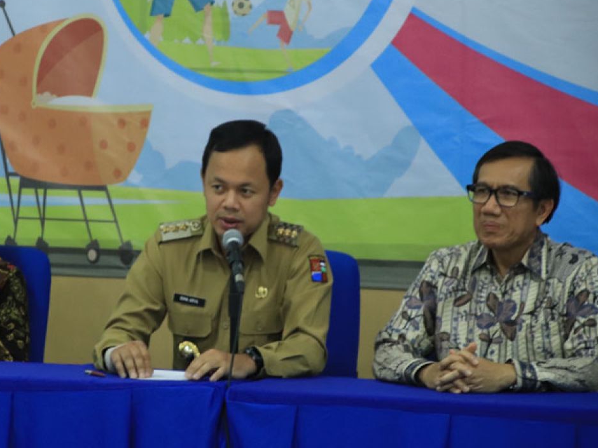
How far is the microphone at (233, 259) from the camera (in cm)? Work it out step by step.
Opposite edges: (235, 229), (236, 291)
True size across the line of sight ≈ 14.0 cm
Size in pixels = √((236 - 235)² + (291 - 229)²) = 62 px
Focal length ≈ 3310 px
Distance = focal length × true size / size in pixels = 3310 × 14.0 / 62 = 747.4 cm
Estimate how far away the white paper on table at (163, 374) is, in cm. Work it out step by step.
Opposite edges: (140, 379), (185, 380)
True size across the line of sight ≈ 10.1 cm
Size in pixels = √((185 - 140)² + (380 - 379)²) = 45 px
Distance = focal length × true size / size in pixels = 3310 × 10.1 / 45 = 742.9 cm
